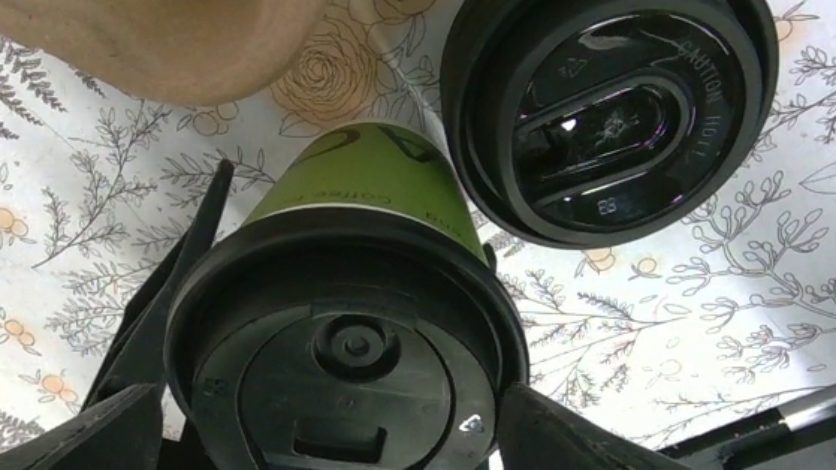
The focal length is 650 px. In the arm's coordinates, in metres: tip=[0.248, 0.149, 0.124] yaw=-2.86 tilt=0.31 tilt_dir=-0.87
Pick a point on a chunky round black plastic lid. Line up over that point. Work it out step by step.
Chunky round black plastic lid: at (612, 50)
Where the gripper would land: (371, 189)
Offset right in the picture ≈ 0.064 m
Offset up in the picture ≈ 0.063 m
Picture right, in the arm's axes = (cos(yaw), sin(yaw)) = (cos(-2.86), sin(-2.86)) = (-0.961, -0.278)
Picture up, in the arm's axes = (-sin(yaw), cos(yaw)) = (0.278, -0.961)
Move = offset right × picture right + offset up × picture up = 0.064 × (-0.961, -0.278) + 0.063 × (0.278, -0.961) = (-0.044, -0.078) m
Target = tip + move = (0.248, 0.149) + (-0.044, -0.078) = (0.204, 0.071) m
Length of the move = √((-0.044)² + (-0.078)²) = 0.090 m
Already lined up (within 0.02 m)? 0.090 ≥ 0.02, so no
